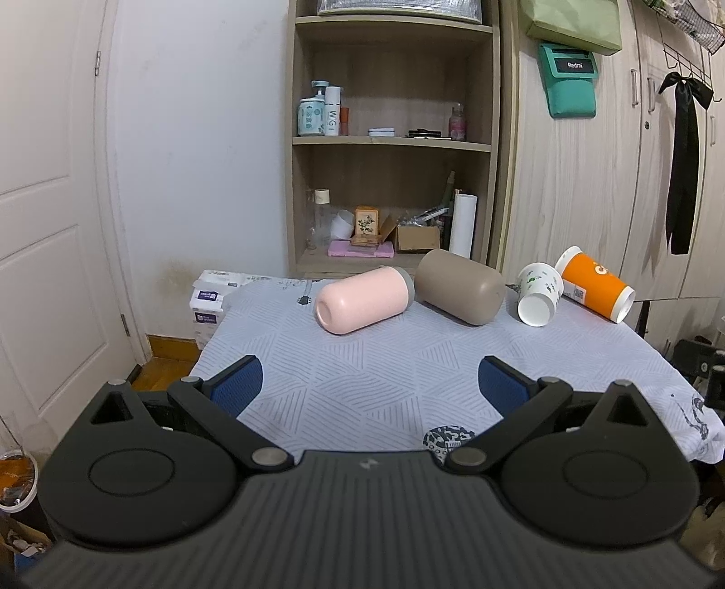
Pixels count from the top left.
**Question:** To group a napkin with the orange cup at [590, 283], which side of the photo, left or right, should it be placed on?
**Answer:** right

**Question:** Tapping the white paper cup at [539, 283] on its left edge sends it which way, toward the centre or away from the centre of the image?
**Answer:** away from the centre

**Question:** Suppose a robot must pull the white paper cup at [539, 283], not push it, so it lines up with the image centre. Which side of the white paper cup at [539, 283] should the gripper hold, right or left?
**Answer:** left

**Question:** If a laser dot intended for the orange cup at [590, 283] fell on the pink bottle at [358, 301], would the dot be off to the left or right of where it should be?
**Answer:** left

